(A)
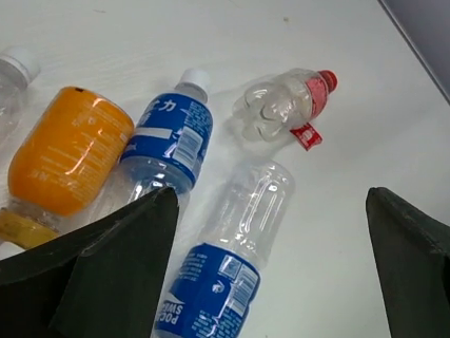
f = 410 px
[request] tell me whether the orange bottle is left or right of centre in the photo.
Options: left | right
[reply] left
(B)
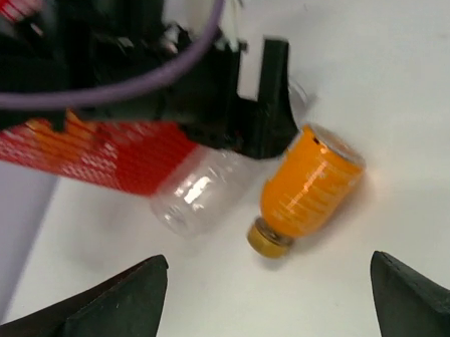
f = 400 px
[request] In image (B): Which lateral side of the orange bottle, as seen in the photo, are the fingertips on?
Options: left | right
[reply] left
